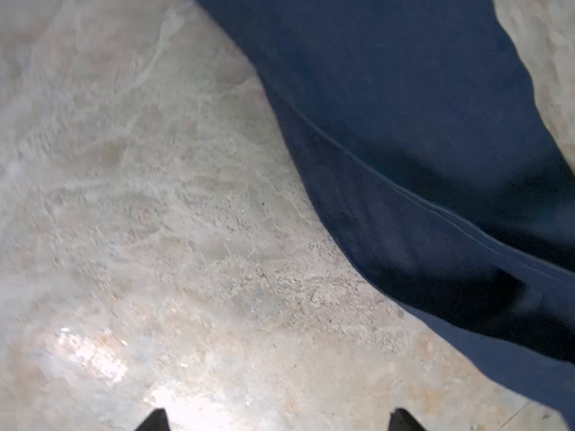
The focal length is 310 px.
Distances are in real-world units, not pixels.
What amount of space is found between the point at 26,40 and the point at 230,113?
108 mm

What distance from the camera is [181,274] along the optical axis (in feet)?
0.591

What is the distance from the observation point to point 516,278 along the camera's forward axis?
0.224m

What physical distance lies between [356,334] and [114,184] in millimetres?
171

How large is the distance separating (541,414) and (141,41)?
37.3 centimetres

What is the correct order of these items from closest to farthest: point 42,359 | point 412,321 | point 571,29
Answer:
point 42,359 < point 412,321 < point 571,29

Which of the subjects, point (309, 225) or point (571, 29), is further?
point (571, 29)

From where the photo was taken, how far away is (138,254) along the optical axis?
175 millimetres

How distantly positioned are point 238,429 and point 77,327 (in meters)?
0.110

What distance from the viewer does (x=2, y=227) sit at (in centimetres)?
15.9

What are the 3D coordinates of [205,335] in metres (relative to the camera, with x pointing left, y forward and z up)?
(0.049, 0.182, -0.068)

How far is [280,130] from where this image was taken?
7.79 inches

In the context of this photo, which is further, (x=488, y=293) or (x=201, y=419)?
(x=488, y=293)

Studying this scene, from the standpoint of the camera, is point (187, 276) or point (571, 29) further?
point (571, 29)

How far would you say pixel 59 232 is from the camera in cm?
16.6

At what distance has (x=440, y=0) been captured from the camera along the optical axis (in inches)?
8.99

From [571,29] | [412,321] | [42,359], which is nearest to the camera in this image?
[42,359]

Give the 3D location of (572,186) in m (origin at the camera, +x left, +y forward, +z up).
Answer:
(-0.221, 0.253, 0.020)

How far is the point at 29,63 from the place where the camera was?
166mm

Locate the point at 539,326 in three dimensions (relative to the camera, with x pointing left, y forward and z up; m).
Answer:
(-0.179, 0.224, -0.074)

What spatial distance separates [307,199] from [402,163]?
0.070 meters

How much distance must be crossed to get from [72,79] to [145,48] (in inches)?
1.63

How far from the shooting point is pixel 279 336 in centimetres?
19.3
